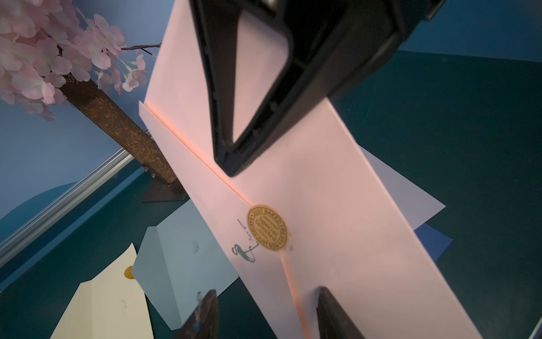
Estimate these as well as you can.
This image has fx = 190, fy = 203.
If the arm adds an item to the left end of the row formed by the cream envelope located at <102, 308> and the pink envelope located at <322, 205>, which one does it go next to, the cream envelope located at <102, 308> or the pink envelope located at <322, 205>? Format: JSON
=> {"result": "the cream envelope"}
If the cream envelope located at <102, 308> rolls and bumps the pink envelope located at <322, 205>, does the pink envelope located at <322, 205> get pushed left or right as the camera sees it? Format: JSON
=> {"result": "right"}
Which side of the grey-blue envelope located at <181, 258> do I put my fingers on to slide it closer to the gripper, right or left, in the camera view? Format: JSON
=> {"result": "left"}
If you slide a sheet of paper down over the printed photo from its top edge, which of the cream envelope located at <102, 308> or the pink envelope located at <322, 205> gets hidden first? Format: JSON
=> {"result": "the pink envelope"}
With depth measured from the camera, does `depth(the pink envelope located at <322, 205>) < depth(the grey-blue envelope located at <181, 258>)` hold? Format: JSON
=> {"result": "yes"}
By the rule that equal-sized things look smaller with distance, which of two equal-sized objects at these positions would seem largest, the pink envelope located at <322, 205> or the cream envelope located at <102, 308>? Format: JSON
=> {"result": "the pink envelope"}
